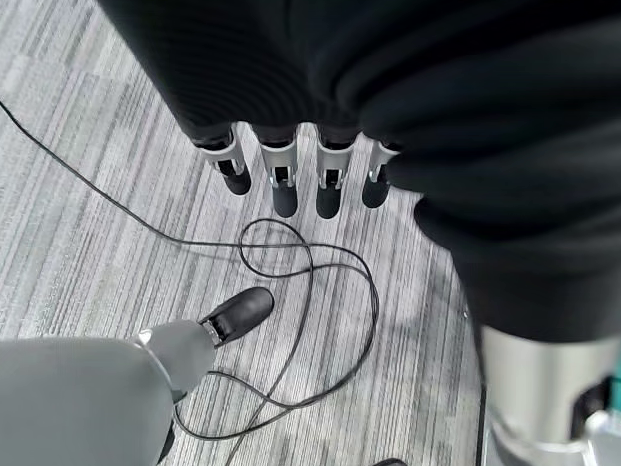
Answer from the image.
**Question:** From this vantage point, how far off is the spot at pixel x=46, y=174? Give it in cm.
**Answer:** 50.0 cm

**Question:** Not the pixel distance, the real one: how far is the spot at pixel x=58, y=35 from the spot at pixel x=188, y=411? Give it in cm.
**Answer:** 65.7 cm

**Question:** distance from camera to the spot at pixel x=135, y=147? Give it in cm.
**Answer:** 53.3 cm

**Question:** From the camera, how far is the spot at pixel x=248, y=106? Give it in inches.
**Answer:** 3.1 in

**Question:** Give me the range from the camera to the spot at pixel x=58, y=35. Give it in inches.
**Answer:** 21.4 in

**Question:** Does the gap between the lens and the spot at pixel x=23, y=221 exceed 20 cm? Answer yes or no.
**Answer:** Yes

